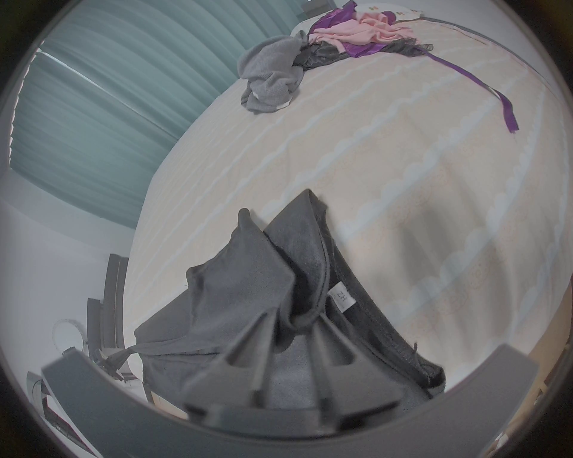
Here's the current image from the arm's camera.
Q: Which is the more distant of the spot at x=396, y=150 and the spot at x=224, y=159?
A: The spot at x=224, y=159.
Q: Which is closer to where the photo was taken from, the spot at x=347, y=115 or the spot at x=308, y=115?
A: The spot at x=347, y=115.
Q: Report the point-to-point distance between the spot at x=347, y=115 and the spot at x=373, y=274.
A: Approximately 194 millimetres.
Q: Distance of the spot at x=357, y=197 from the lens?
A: Approximately 132 millimetres.
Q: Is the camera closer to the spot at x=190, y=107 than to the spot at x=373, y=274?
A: No.
